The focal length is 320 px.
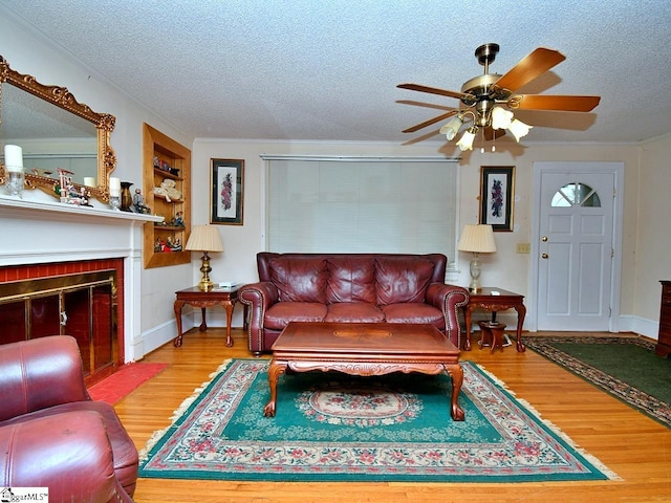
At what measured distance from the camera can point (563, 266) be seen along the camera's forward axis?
157 inches

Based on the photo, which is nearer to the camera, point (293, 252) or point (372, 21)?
point (372, 21)

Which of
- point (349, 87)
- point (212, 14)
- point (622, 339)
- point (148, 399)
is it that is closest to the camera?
point (212, 14)

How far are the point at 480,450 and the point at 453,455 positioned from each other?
0.16 m

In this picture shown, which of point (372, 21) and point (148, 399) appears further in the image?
point (148, 399)

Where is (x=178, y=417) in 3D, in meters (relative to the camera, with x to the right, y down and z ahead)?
(-0.96, 1.01, 1.98)

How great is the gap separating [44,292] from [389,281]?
2.88m

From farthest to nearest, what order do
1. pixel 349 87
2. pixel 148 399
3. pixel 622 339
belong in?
pixel 622 339 > pixel 349 87 > pixel 148 399

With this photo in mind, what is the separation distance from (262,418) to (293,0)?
2.35 m

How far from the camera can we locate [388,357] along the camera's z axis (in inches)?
75.6

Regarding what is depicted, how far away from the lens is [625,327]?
3994 mm

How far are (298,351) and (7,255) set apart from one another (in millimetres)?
1696

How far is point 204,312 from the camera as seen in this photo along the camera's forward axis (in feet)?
12.8

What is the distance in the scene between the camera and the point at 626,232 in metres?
3.97

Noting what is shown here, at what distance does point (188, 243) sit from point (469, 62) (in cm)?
315

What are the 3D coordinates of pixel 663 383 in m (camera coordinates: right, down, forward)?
(2.59, 1.04, 2.55)

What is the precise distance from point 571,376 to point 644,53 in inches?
93.1

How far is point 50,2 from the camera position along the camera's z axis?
5.64ft

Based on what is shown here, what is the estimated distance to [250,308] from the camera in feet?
9.98

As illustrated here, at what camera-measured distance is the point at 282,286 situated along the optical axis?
355cm

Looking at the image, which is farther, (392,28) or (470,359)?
(470,359)

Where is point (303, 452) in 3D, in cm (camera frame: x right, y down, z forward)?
(-17, 104, 167)

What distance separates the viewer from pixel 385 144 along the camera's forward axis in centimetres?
399
